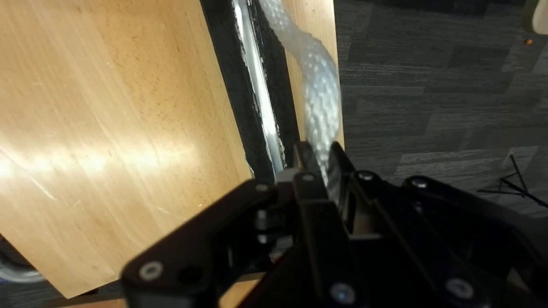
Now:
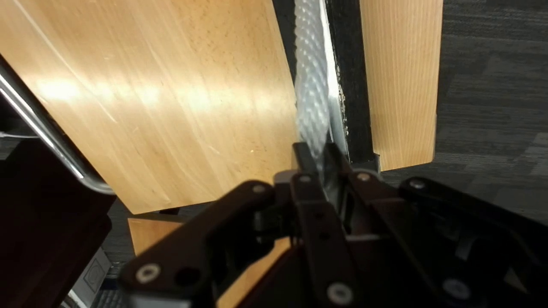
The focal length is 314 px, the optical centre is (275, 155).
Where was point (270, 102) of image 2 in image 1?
[216, 159]
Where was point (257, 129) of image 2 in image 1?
[204, 184]
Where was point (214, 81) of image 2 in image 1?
[163, 145]
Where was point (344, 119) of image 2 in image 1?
[285, 165]
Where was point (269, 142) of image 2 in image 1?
[215, 194]
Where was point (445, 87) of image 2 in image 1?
hidden
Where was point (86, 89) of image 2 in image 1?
[20, 169]
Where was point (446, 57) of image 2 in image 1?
hidden
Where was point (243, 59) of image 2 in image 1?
[190, 124]
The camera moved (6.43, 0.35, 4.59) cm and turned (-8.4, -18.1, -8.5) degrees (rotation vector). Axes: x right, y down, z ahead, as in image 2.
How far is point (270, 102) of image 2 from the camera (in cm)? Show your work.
Same point in image 1: (216, 159)
Lens distortion: small
With the camera's turn undone = (216, 159) rotated by (8.4, 18.1, 8.5) degrees = (319, 111)
Disparity in x = 319 - 270 = 49 px
Pixels from centre = 319 - 275 = 44 px
Depth = (focal length * move right - pixels from centre * move ahead) / disparity = (314 * 6.43 - 44 * 4.59) / 49 = (2019.02 - 201.96) / 49 = 1817.06 / 49 = 37.1 cm
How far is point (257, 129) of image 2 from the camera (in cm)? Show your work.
Same point in image 1: (204, 184)
Lens distortion: small
With the camera's turn undone = (204, 184) rotated by (8.4, 18.1, 8.5) degrees = (304, 134)
Disparity in x = 304 - 257 = 47 px
Pixels from centre = 304 - 275 = 29 px
Depth = (focal length * move right - pixels from centre * move ahead) / disparity = (314 * 6.43 - 29 * 4.59) / 47 = (2019.02 - 133.11) / 47 = 1885.91 / 47 = 40.1 cm
